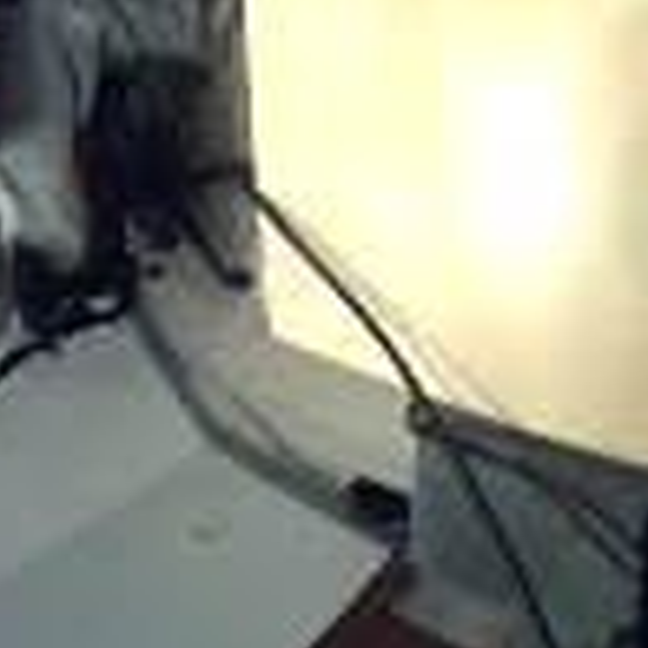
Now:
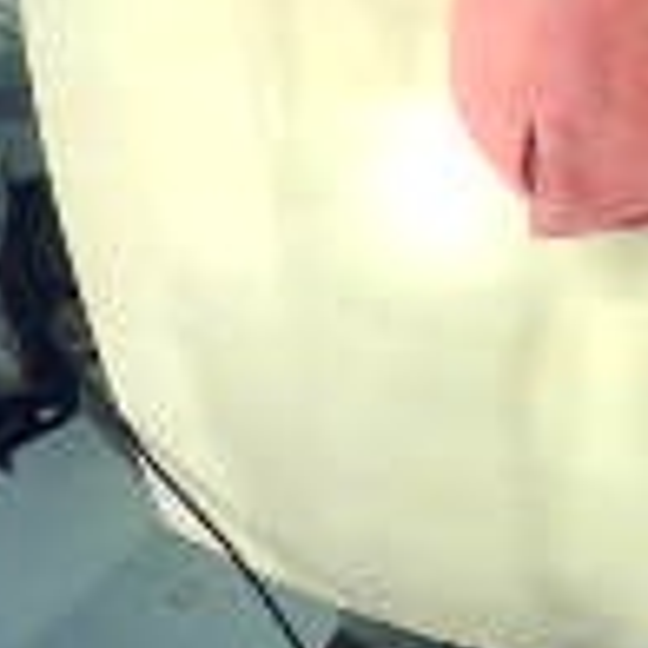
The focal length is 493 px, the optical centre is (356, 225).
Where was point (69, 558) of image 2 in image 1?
[97, 474]
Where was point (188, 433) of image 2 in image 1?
[360, 143]
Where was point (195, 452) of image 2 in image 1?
[360, 177]
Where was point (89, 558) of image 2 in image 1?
[117, 477]
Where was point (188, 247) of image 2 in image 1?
out of view
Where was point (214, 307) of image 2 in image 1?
out of view
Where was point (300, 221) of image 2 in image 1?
out of view
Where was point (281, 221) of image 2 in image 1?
out of view
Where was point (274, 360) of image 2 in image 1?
out of view
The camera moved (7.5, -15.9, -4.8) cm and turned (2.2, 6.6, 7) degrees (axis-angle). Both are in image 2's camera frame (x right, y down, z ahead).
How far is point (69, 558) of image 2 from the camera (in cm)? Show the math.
In image 1: (97, 474)
Lens distortion: too large to triangulate
Depth by eye ≈ 144.6 cm
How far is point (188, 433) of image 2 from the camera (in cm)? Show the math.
In image 1: (360, 143)
Lens distortion: too large to triangulate
Depth by eye ≈ 28.5 cm
